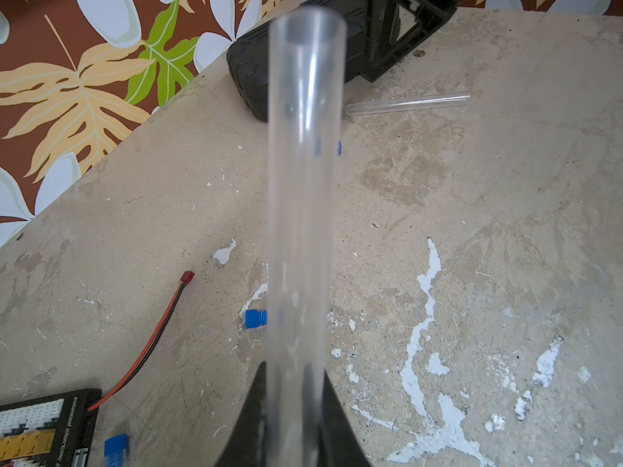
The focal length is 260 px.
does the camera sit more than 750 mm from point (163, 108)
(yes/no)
No.

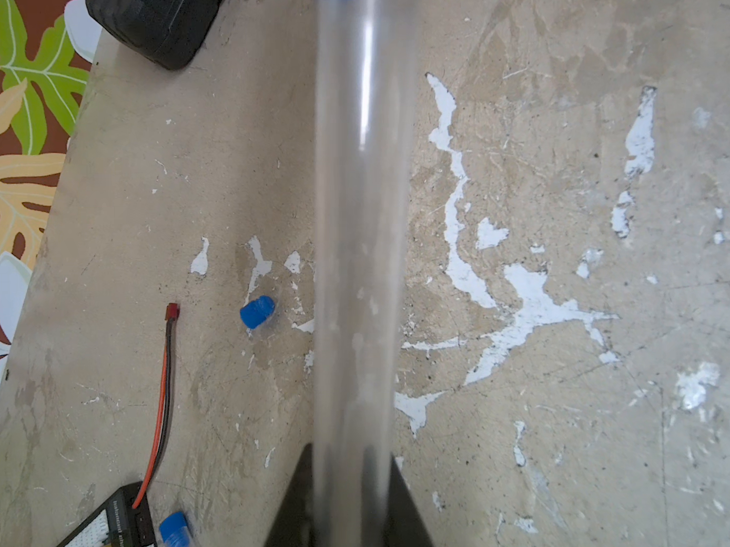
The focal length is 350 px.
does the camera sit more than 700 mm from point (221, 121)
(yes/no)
No.

